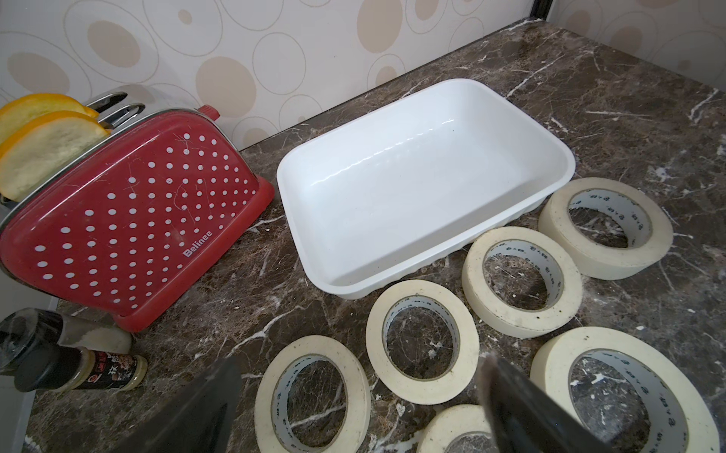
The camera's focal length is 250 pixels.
Query: Forward distance along the tool axis, fingertips to the shallow white plastic box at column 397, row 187? No need to be exact.
Result: 0.33 m
Query: Straight-line distance, gripper fingertips to the small spice bottle at column 61, row 369? No need to be exact.
Result: 0.35 m
Query: How far apart sideways are the gripper tips and the shallow white plastic box, and in what direction? No need to be exact.
Result: right: 0.06 m
